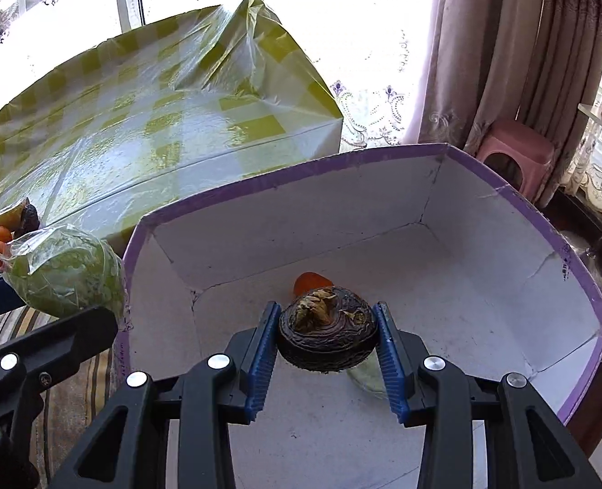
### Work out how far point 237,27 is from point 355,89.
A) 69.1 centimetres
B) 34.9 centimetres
A

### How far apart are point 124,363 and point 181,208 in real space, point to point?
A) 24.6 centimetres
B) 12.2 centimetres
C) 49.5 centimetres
B

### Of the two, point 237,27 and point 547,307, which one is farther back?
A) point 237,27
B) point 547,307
A

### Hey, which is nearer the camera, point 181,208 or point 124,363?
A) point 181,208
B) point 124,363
B

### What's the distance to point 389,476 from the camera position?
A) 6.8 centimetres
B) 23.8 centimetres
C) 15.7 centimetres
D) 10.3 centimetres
C

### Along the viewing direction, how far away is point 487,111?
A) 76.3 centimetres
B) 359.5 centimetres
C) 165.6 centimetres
A

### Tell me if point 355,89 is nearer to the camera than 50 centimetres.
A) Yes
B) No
B

